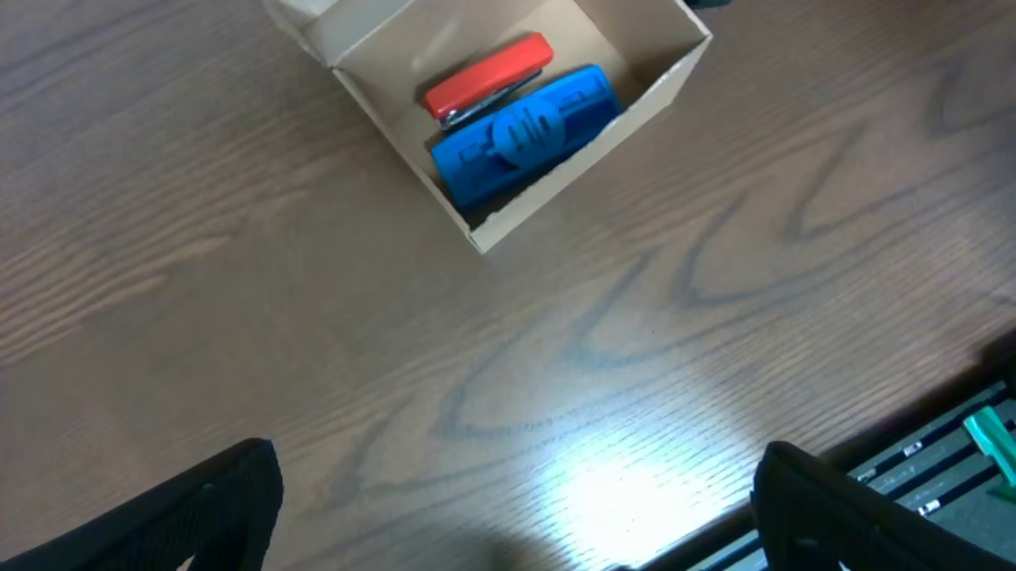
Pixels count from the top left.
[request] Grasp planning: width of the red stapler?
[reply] around 3.0 centimetres
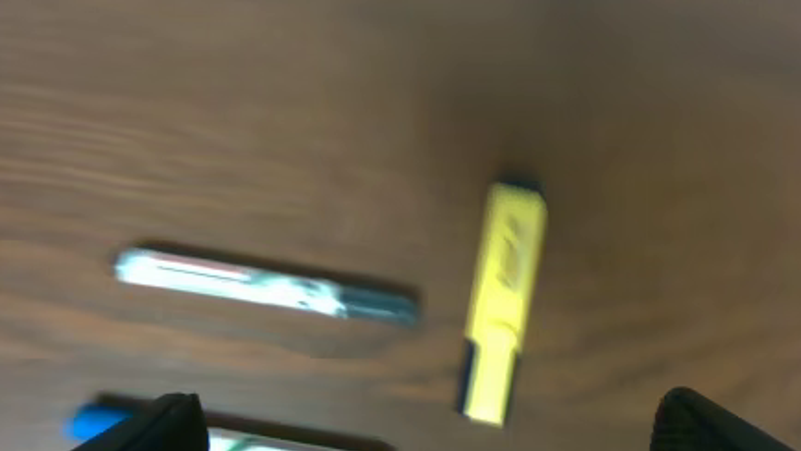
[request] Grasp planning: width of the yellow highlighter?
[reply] around 2.6 centimetres
